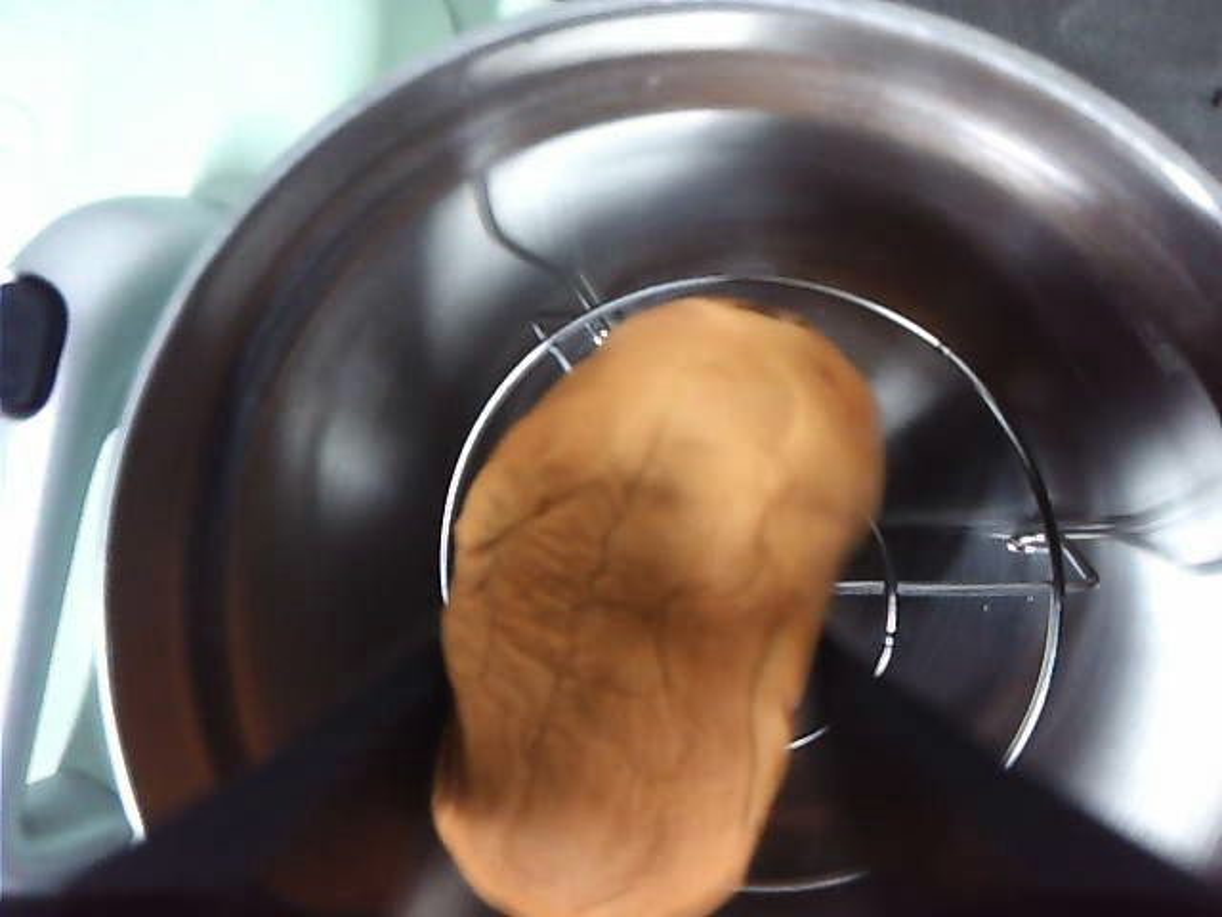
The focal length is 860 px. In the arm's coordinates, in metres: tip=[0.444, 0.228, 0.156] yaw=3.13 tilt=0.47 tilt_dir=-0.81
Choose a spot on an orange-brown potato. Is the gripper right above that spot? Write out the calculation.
Orange-brown potato: pixel (650, 614)
Where the gripper would land: (633, 662)
Gap right in the picture ≈ 0.010 m
Gap up in the picture ≈ 0.013 m
Picture right, in the arm's axes = (cos(yaw), sin(yaw)) = (cos(3.13), sin(3.13)) = (-1.000, 0.012)
Picture up, in the arm's axes = (-sin(yaw), cos(yaw)) = (-0.012, -1.000)
Move = gap right × picture right + gap up × picture up = 0.010 × (-1.000, 0.012) + 0.013 × (-0.012, -1.000) = (-0.010, -0.013) m
New position = tip + move = (0.444, 0.228) + (-0.010, -0.013) = (0.434, 0.215) m
Length of the move = √((-0.010)² + (-0.013)²) = 0.016 m
Lined up (within 0.02 m)? 0.016 < 0.02, so yes
